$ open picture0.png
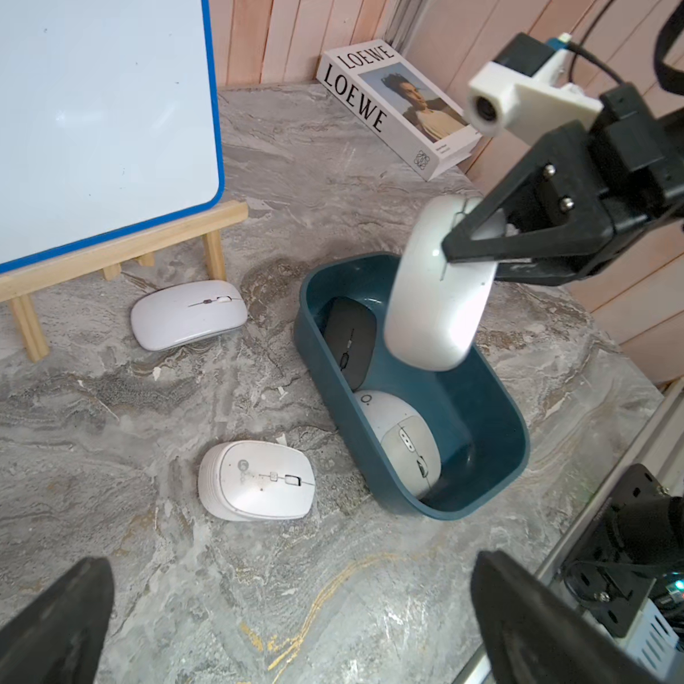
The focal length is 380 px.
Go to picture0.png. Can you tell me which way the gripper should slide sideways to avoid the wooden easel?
right
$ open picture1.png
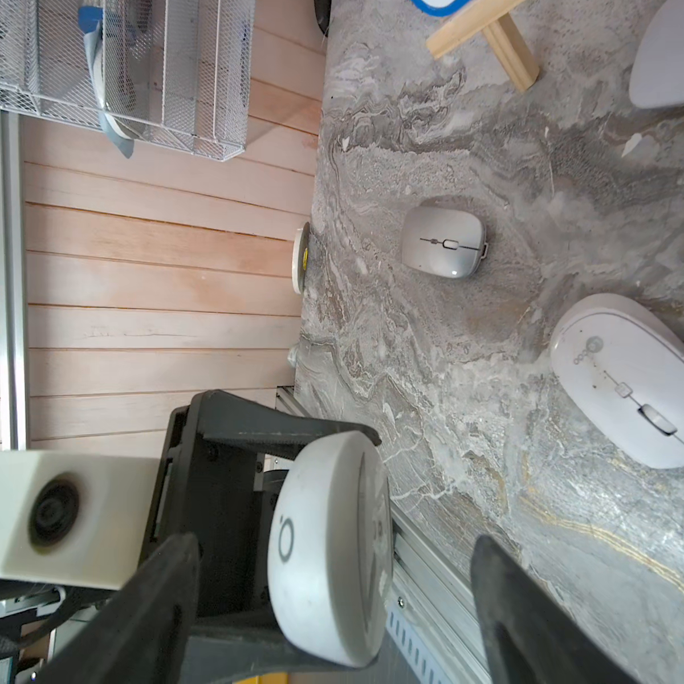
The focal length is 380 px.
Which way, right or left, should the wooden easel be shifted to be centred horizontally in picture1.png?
left
